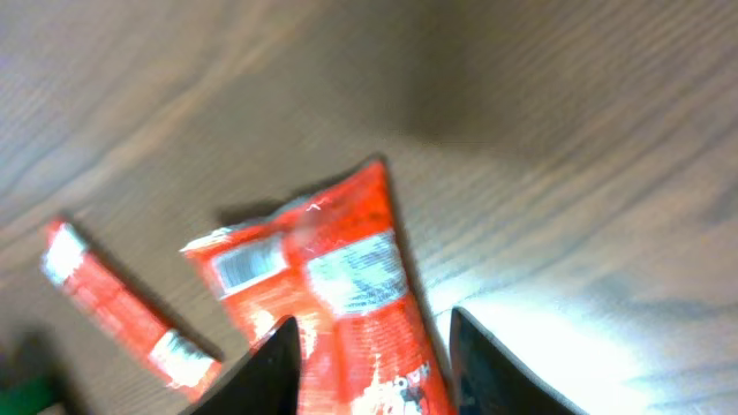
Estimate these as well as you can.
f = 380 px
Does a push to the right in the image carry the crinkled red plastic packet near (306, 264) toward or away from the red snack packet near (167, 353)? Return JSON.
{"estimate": "away from"}

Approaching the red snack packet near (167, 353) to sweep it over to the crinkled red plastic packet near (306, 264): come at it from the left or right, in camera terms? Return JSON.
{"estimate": "left"}

